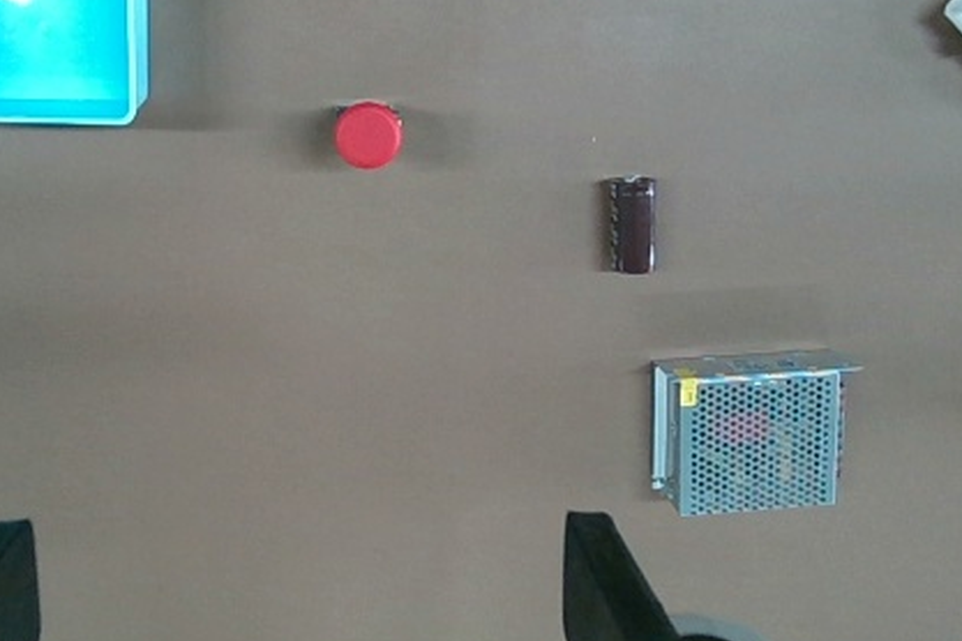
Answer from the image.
Q1. What depth would a depth sensor at the camera report for the button, in millimetres? Just the number.
A1. 523

Q2. From this photo, how wide is the button, in millimetres? Just the number.
A2. 40

Q3. What is the Euclidean distance between the button at pixel x=370, y=132 and the box at pixel x=141, y=31, in millimetres? Just the number.
A3. 157

